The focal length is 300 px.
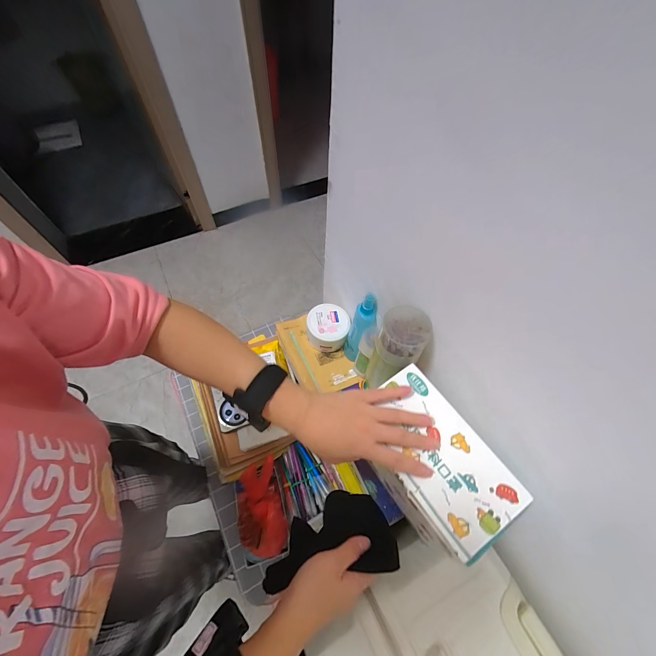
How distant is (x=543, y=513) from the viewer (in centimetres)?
45.8

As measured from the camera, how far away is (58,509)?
0.212m

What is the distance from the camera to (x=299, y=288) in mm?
1649

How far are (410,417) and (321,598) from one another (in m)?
0.199

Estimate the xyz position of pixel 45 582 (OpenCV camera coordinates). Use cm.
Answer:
(-19.3, 17.4, 20.3)

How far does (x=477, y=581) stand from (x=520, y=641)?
67mm

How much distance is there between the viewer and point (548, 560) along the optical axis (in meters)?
0.423

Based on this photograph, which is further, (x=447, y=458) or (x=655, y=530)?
(x=655, y=530)

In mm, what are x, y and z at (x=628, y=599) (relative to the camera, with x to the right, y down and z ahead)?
(381, 344, 377)

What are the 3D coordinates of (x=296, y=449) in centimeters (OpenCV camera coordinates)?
(-7.0, 27.5, 67.4)

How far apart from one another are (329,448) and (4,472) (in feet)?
0.807

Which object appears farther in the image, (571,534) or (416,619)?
(571,534)

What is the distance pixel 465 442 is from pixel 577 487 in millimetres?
280

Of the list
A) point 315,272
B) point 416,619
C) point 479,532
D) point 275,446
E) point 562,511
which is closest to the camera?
point 479,532

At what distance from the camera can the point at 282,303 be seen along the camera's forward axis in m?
1.640

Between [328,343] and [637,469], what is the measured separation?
1.700 ft

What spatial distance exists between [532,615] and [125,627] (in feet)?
1.556

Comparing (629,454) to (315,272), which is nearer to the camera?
(629,454)

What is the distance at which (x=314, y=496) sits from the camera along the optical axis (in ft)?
2.105

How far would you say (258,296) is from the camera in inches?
64.21

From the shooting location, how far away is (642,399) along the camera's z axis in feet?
1.437

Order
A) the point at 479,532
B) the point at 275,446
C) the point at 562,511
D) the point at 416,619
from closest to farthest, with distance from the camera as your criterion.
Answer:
the point at 479,532, the point at 416,619, the point at 562,511, the point at 275,446

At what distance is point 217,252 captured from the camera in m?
1.676
